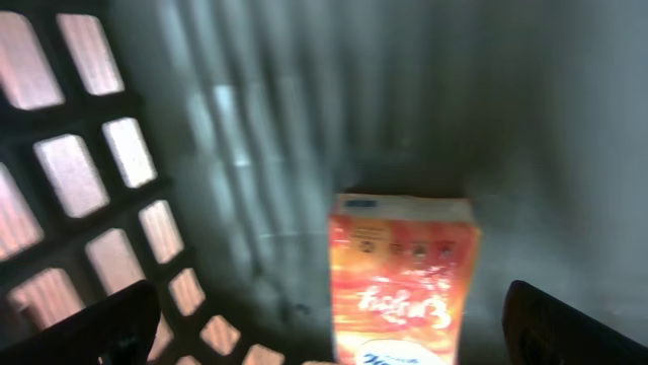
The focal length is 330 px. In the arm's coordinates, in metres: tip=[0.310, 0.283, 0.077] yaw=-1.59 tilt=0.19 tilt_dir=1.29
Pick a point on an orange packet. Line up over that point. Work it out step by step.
Orange packet: at (403, 238)
Spot straight below the gripper: (334, 254)
Gap right in the image ≈ 0.023 m
Gap up in the image ≈ 0.008 m
Image right, in the arm's axes = (cos(yaw), sin(yaw)) = (cos(-1.59), sin(-1.59)) = (-0.019, -1.000)
Image up, in the arm's axes = (-sin(yaw), cos(yaw)) = (1.000, -0.019)
Move = gap right × image right + gap up × image up = 0.023 × (-0.019, -1.000) + 0.008 × (1.000, -0.019) = (0.008, -0.023) m
New position = tip + move = (0.310, 0.283) + (0.008, -0.023) = (0.318, 0.260) m
Distance to move = √(0.008² + (-0.023)²) = 0.024 m
Lined up before moving (within 0.02 m)? 0.024 ≥ 0.02, so no
